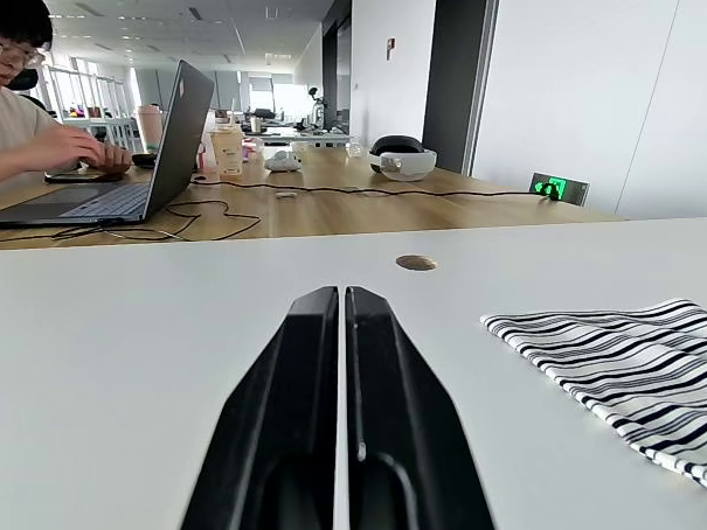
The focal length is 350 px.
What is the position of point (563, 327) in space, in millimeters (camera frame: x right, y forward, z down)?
(175, 293, 52)

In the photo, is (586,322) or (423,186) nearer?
(586,322)

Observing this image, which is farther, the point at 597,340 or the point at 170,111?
the point at 170,111

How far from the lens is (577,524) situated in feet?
0.486

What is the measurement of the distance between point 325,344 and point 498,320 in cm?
26.9

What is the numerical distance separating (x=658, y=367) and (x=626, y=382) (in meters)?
0.035

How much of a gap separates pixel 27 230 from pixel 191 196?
28.2cm

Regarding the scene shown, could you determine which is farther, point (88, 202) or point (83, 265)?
point (88, 202)

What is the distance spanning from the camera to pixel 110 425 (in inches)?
7.60

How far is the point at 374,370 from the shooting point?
6.2cm

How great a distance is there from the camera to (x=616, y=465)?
0.577 ft

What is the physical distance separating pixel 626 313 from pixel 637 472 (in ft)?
0.613

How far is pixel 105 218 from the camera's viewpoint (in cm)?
54.0

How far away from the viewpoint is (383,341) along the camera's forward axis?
68mm

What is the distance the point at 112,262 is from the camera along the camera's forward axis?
0.398 metres

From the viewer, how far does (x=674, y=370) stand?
9.45 inches

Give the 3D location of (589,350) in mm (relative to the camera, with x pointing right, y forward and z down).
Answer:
(176, 262, 64)

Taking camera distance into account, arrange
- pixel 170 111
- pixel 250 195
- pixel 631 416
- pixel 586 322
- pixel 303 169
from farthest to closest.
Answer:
pixel 303 169 → pixel 250 195 → pixel 170 111 → pixel 586 322 → pixel 631 416

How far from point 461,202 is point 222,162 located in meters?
0.592

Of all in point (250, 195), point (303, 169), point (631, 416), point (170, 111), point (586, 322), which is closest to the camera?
point (631, 416)

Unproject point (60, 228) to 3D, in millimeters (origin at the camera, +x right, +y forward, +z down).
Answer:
(-431, 522, -54)

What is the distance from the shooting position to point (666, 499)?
0.521 feet

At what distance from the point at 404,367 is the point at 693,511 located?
19.5 cm
